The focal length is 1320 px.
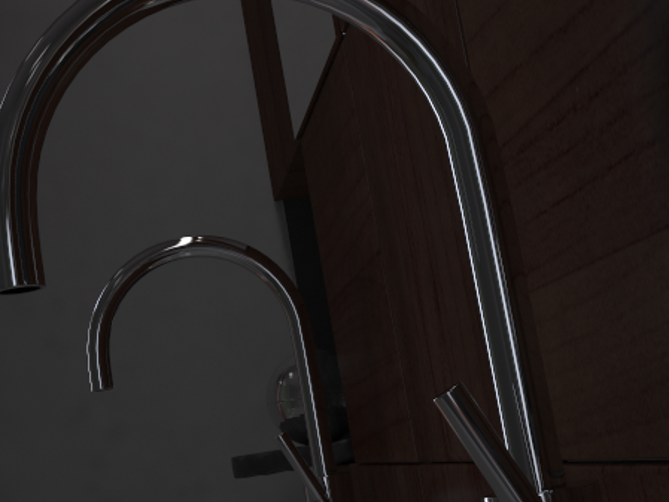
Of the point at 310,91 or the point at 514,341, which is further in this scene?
the point at 310,91

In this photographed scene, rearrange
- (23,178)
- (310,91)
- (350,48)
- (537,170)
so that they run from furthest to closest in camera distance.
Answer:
(310,91)
(350,48)
(537,170)
(23,178)

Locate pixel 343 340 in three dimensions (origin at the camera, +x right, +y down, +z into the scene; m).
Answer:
(0.01, 0.08, 1.21)

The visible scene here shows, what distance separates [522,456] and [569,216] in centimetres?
12

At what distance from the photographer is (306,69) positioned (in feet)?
3.79

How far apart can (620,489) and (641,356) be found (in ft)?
0.23

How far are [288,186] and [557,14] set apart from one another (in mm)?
1013

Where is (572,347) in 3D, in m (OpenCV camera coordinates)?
(0.10, 0.04, 0.57)

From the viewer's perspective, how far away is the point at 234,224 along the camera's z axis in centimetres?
159

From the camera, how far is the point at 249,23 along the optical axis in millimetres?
1577

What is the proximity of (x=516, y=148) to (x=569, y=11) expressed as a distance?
10 centimetres

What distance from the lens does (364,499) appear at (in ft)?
4.03

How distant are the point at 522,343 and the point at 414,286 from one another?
39 cm

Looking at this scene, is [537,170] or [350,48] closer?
[537,170]

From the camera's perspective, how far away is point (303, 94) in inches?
47.1

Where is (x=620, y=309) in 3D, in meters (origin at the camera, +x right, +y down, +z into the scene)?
(0.11, 0.02, 0.50)

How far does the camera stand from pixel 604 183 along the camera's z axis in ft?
1.65

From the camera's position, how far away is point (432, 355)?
2.76ft

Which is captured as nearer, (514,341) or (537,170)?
(514,341)

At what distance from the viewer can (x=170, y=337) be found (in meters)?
1.56

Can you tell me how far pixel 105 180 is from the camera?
1581 mm

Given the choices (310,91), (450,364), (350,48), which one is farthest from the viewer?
(310,91)

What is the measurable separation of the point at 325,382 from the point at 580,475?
0.79 meters
